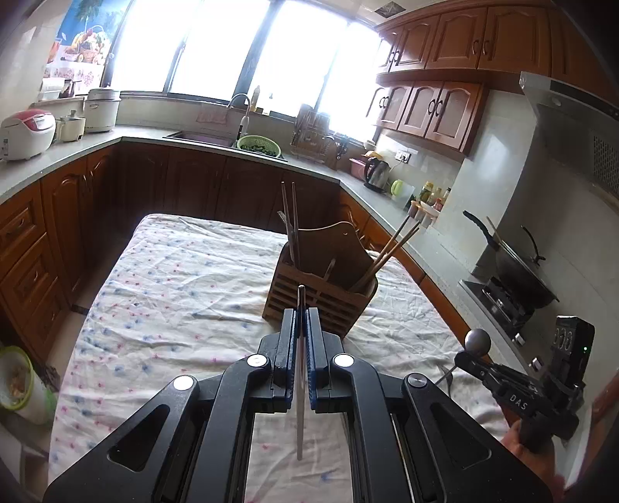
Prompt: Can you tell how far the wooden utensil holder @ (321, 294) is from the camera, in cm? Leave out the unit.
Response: 34.4

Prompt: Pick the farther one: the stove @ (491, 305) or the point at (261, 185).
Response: point at (261, 185)

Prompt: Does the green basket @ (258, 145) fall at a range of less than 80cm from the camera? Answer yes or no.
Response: no

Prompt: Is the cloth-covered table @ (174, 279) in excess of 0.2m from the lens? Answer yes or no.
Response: yes

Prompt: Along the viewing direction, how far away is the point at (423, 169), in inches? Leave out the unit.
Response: 57.0

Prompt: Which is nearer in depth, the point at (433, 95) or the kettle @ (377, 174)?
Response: point at (433, 95)

